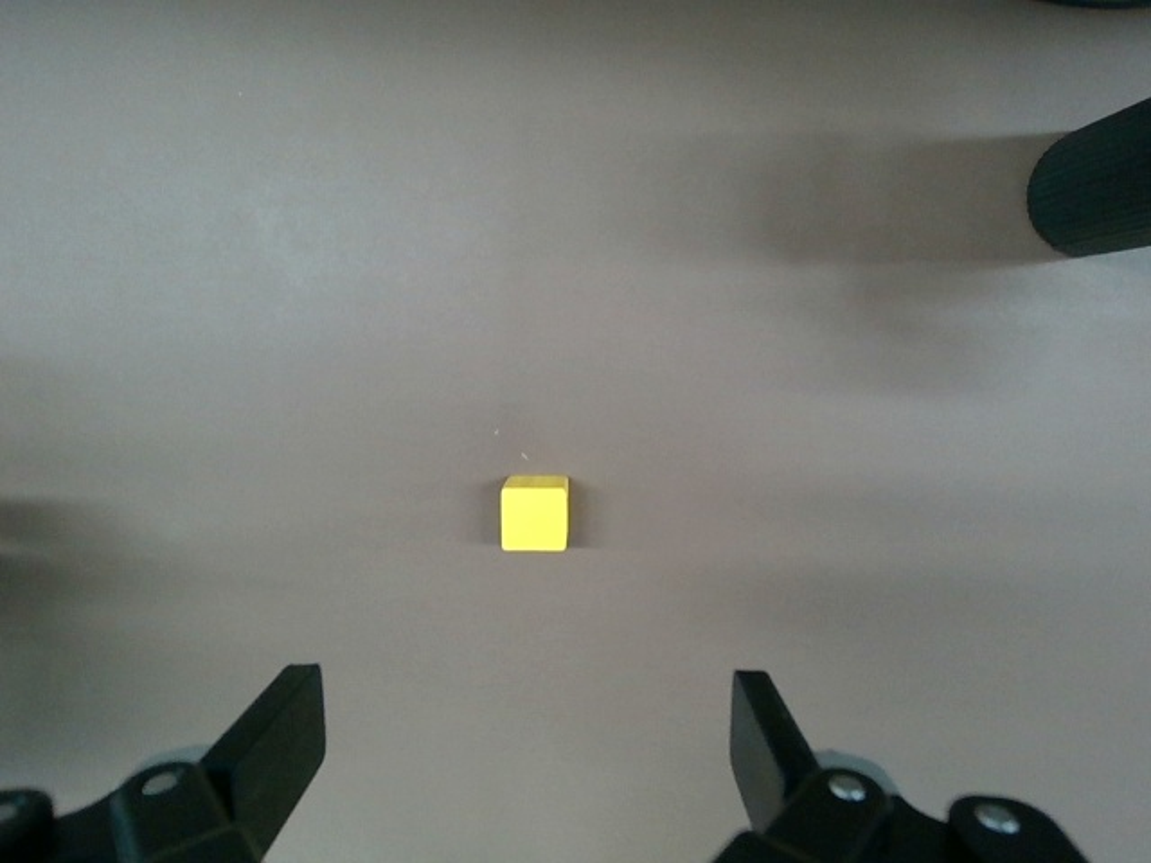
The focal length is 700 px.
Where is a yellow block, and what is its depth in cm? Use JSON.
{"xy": [536, 513], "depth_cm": 53.1}
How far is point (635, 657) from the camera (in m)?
0.599
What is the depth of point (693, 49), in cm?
52.8
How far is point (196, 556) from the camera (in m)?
0.596
